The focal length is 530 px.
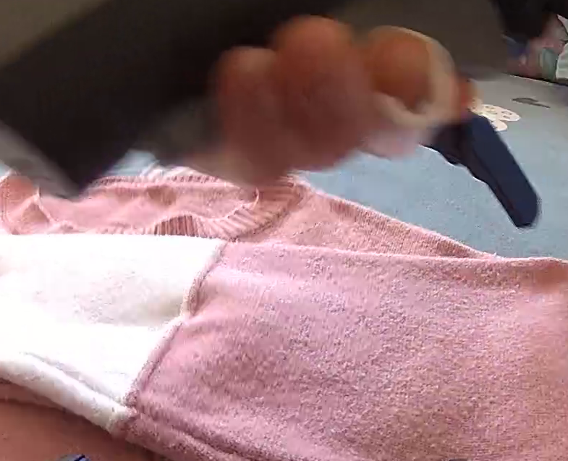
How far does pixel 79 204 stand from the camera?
33.6 cm

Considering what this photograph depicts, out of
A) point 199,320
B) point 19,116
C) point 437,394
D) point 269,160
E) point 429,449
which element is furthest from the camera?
point 199,320

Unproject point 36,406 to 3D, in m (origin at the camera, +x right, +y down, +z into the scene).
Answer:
(-0.093, 0.063, 0.179)

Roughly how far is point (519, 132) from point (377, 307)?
309 mm

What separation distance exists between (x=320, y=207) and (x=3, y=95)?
22.9cm

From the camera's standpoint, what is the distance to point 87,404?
16.3 cm

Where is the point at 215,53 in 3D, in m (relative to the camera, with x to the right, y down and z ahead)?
(-0.012, -0.032, 0.091)

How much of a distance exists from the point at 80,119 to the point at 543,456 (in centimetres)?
15.1

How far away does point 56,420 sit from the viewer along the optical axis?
17.3cm

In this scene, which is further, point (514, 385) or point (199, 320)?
point (199, 320)

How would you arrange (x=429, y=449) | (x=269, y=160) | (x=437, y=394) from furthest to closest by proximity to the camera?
(x=437, y=394)
(x=429, y=449)
(x=269, y=160)

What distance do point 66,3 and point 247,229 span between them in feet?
0.69

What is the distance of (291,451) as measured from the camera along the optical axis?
0.479ft

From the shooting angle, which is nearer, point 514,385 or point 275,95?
point 275,95

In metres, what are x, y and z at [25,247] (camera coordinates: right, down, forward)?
(-0.139, 0.004, 0.270)

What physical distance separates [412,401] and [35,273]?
18.6 centimetres

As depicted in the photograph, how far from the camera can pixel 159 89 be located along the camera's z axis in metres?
0.09

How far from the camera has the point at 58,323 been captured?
0.21 meters

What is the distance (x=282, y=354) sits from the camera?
0.18 meters

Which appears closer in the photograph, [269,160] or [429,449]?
[269,160]

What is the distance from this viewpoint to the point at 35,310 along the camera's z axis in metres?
0.22

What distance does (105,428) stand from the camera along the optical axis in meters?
0.16
